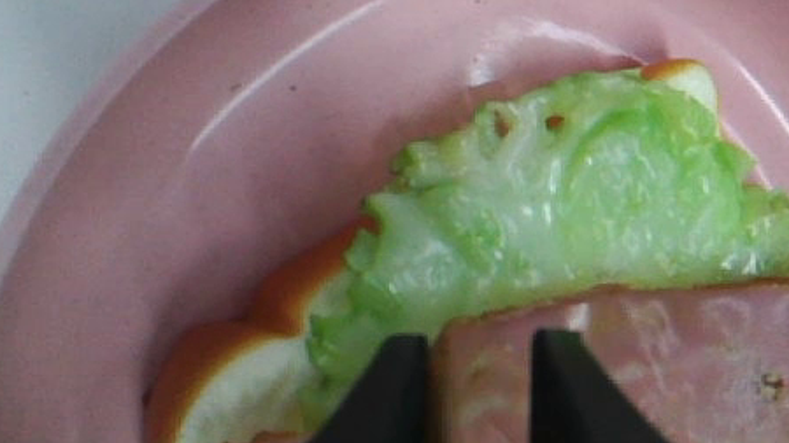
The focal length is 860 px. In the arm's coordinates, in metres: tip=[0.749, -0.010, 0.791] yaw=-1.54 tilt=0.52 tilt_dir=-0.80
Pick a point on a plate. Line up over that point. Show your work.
Plate: at (232, 140)
Going straight down, the gripper lands at: (468, 389)
Offset right in the picture ≈ -0.026 m
Offset up in the picture ≈ 0.035 m
Picture right, in the arm's axes = (cos(yaw), sin(yaw)) = (cos(-1.54), sin(-1.54)) = (0.031, -1.000)
Picture up, in the arm's axes = (-sin(yaw), cos(yaw)) = (1.000, 0.031)
Move = offset right × picture right + offset up × picture up = -0.026 × (0.031, -1.000) + 0.035 × (1.000, 0.031) = (0.034, 0.027) m
Goal = tip + move = (0.749, -0.010) + (0.034, 0.027) = (0.783, 0.017) m
Distance to move = √(0.034² + 0.027²) = 0.043 m
Lined up before moving (within 0.02 m)? 0.043 ≥ 0.02, so no
